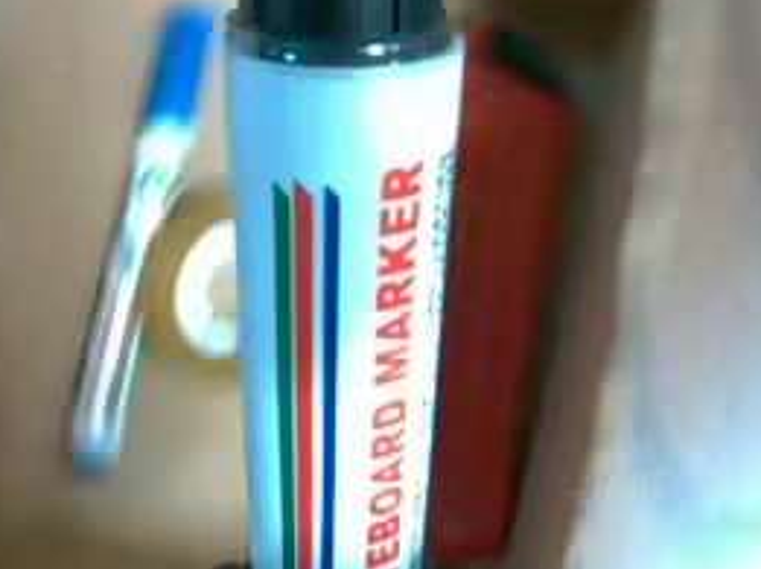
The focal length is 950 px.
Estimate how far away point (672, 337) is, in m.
0.263
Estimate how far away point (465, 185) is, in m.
0.264
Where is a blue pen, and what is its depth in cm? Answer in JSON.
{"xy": [138, 217], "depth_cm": 28.0}
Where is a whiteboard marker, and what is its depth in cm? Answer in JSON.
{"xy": [351, 252], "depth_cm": 6.3}
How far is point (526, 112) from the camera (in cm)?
26.3
